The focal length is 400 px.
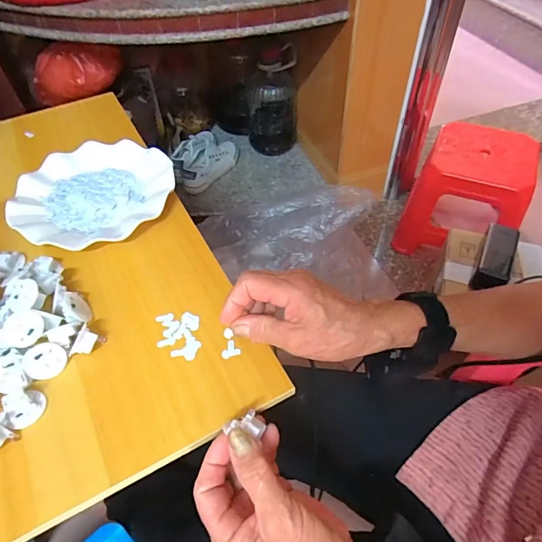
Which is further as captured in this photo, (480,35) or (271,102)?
(480,35)

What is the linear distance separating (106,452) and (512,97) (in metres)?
1.955

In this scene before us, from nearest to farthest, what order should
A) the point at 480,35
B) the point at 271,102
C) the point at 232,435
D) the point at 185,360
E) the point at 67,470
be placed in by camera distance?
the point at 232,435, the point at 67,470, the point at 185,360, the point at 271,102, the point at 480,35

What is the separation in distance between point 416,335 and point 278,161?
3.642 feet

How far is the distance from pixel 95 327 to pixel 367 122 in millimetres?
1005

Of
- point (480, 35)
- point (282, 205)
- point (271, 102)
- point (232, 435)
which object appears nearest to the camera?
point (232, 435)

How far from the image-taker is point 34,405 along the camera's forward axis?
0.335 metres

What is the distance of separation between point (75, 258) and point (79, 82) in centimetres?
76.8

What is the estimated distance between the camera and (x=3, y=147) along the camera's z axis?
1.972 feet

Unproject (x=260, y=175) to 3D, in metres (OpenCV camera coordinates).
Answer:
(-0.033, -0.312, 1.331)

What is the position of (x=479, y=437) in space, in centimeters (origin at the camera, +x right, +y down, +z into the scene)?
(21.6, 17.3, 41.0)

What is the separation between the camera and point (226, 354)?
0.366 m

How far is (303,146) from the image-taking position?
1.361 m

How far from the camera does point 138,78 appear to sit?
1.397 m

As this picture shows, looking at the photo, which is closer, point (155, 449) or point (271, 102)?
point (155, 449)

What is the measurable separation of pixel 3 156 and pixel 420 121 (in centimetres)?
107.3

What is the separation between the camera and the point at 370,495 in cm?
45.4

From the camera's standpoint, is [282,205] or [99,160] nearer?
[99,160]

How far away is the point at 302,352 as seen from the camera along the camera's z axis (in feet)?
1.057

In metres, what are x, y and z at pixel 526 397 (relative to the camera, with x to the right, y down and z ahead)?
(0.276, 0.137, 0.427)

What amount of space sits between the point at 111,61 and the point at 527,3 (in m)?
1.640

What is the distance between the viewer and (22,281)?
0.392m

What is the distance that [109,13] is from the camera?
0.824 metres
